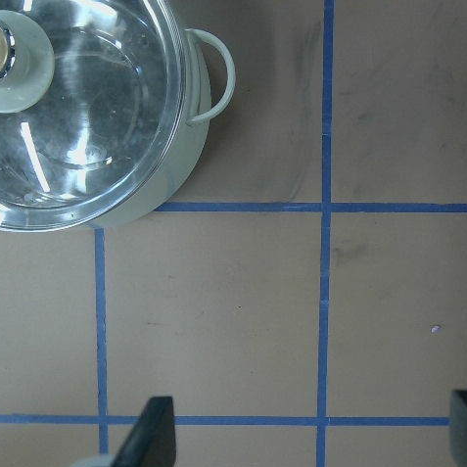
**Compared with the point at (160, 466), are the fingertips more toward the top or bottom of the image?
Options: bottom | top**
top

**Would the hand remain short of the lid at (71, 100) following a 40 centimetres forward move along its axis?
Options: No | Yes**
No

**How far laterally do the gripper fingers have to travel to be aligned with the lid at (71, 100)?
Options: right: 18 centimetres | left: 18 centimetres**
left: 18 centimetres

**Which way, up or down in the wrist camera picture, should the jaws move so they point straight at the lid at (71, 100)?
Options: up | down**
up

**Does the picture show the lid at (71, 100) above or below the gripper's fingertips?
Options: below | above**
above

